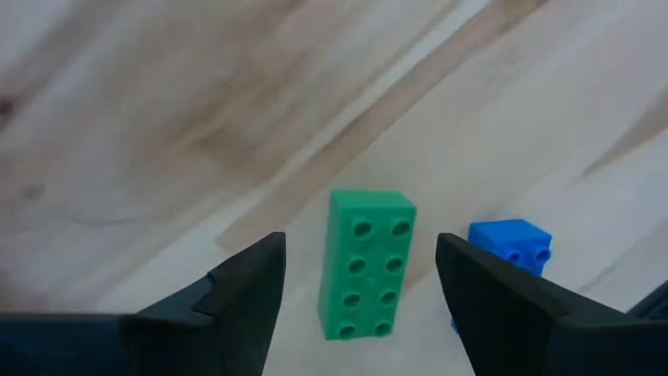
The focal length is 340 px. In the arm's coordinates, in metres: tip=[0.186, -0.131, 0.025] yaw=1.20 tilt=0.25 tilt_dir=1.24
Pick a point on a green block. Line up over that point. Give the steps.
Green block: at (372, 215)
Where the gripper would land: (351, 226)
Offset right in the picture ≈ 0.008 m
Offset up in the picture ≈ 0.003 m
Picture right, in the arm's axes = (cos(yaw), sin(yaw)) = (cos(1.20), sin(1.20)) = (0.362, 0.932)
Picture up, in the arm's axes = (-sin(yaw), cos(yaw)) = (-0.932, 0.362)
Move = offset right · picture right + offset up · picture up = 0.008 · (0.362, 0.932) + 0.003 · (-0.932, 0.362) = (0.000, 0.009) m
New position = tip + move = (0.186, -0.131) + (0.000, 0.009) = (0.186, -0.122) m
Distance to move = √(0.000² + 0.009²) = 0.009 m
Lined up to begin with (within 0.02 m)? 0.009 < 0.02, so yes
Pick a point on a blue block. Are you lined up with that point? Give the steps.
Blue block: at (508, 238)
Where the gripper would land: (351, 226)
Offset right in the picture ≈ 0.077 m
Offset up in the picture ≈ -0.018 m
Picture right, in the arm's axes = (cos(yaw), sin(yaw)) = (cos(1.20), sin(1.20)) = (0.362, 0.932)
Picture up, in the arm's axes = (-sin(yaw), cos(yaw)) = (-0.932, 0.362)
Move = offset right · picture right + offset up · picture up = 0.077 · (0.362, 0.932) + (-0.018) · (-0.932, 0.362) = (0.045, 0.065) m
New position = tip + move = (0.186, -0.131) + (0.045, 0.065) = (0.231, -0.066) m
Distance to move = √(0.045² + 0.065²) = 0.079 m
Lined up (within 0.02 m)? 0.079 ≥ 0.02, so no
